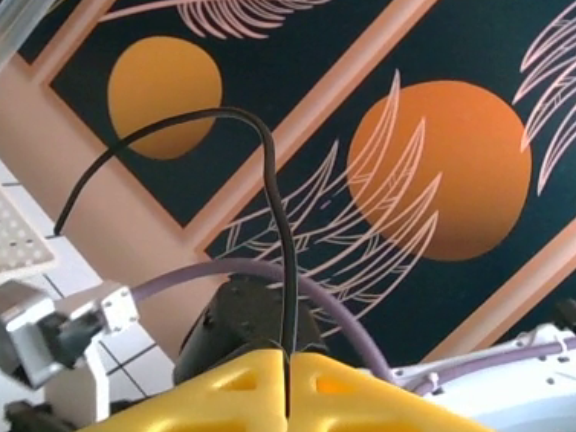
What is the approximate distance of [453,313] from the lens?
0.786m

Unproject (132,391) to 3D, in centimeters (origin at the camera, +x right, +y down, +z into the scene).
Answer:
(-17.9, 20.0, 70.6)

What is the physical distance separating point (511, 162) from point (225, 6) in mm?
431

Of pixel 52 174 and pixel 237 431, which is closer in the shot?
pixel 237 431

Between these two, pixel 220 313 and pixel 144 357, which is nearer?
pixel 220 313

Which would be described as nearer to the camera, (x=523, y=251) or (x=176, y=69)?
(x=523, y=251)

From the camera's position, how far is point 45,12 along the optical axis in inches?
34.62

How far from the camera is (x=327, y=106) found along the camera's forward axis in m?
0.796

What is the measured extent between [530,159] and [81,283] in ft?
1.932

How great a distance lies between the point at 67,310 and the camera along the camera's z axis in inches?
10.91

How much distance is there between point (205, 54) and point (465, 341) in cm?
51.5

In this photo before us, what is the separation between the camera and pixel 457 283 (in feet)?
2.562

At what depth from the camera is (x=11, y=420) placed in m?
0.308

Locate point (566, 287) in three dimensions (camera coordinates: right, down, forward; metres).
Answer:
(0.338, 0.086, 0.751)

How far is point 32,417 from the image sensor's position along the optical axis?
0.984 feet

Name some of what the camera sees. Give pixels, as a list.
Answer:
- black cable [274,190]

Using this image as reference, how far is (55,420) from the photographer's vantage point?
0.974 ft

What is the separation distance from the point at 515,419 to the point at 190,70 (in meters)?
0.617
